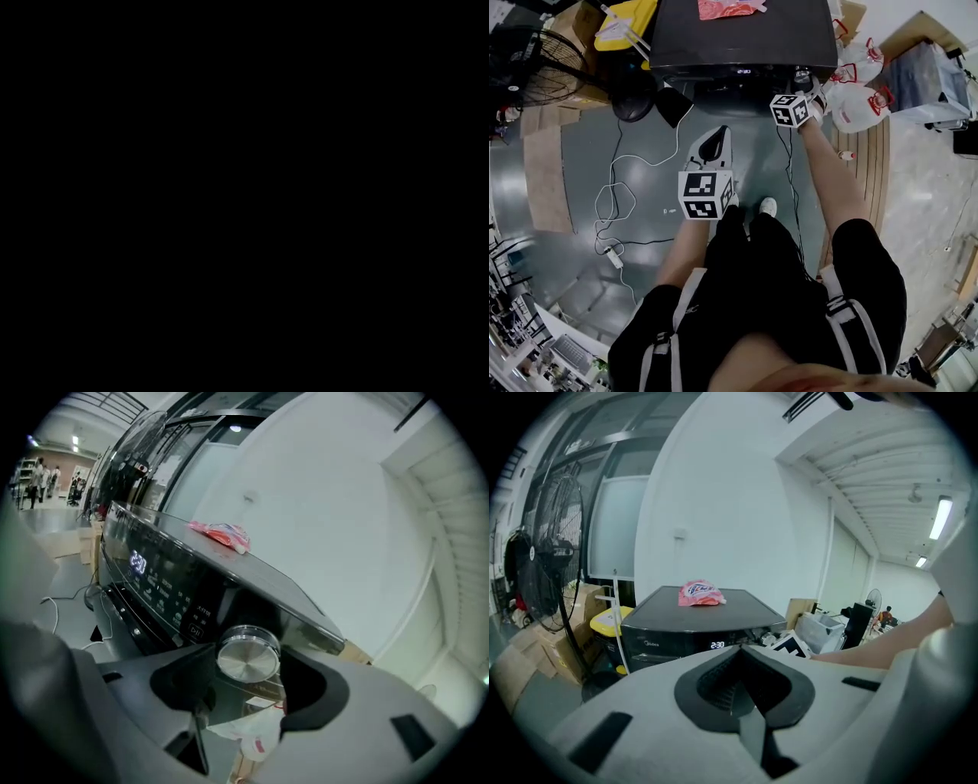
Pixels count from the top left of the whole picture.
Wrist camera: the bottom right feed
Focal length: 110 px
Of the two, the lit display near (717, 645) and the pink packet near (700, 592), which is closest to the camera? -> The lit display
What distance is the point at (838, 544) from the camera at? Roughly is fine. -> 1879 mm
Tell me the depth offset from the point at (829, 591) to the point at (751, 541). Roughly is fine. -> -951 mm
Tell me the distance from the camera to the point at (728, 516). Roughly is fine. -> 983 mm
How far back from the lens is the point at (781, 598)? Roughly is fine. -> 1429 mm
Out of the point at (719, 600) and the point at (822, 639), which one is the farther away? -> The point at (822, 639)
